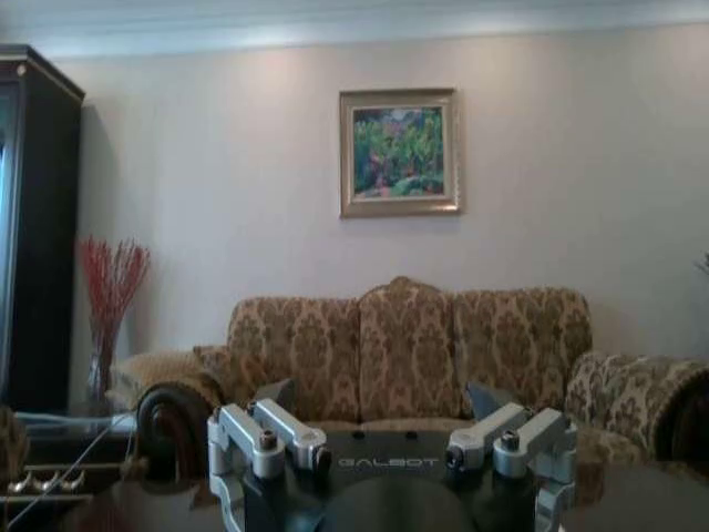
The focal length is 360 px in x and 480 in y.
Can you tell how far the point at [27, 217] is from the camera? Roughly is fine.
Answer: Approx. 212 cm.
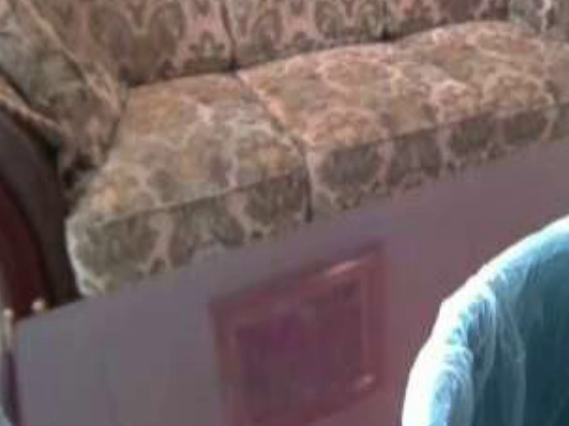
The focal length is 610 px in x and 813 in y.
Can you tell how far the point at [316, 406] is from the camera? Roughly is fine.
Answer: Approx. 78 cm.
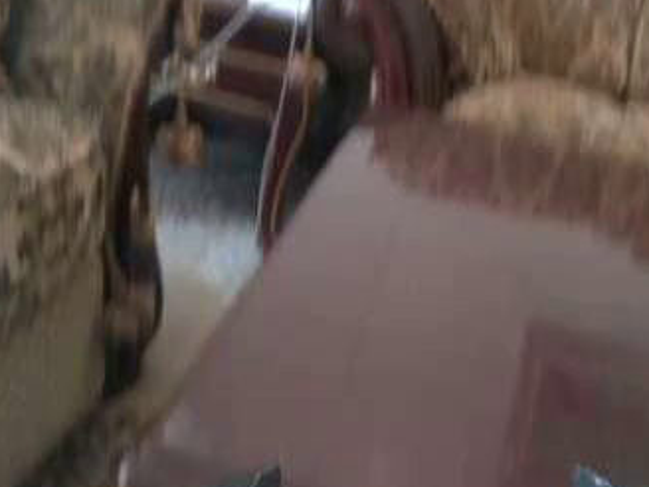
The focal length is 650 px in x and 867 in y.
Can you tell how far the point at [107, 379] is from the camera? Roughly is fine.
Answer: Approx. 129 cm.
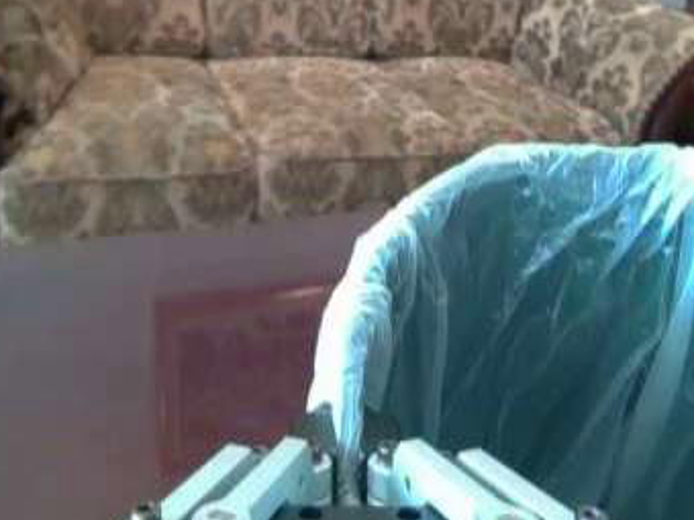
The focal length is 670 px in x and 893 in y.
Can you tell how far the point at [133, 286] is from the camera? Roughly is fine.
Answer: Approx. 93 cm.
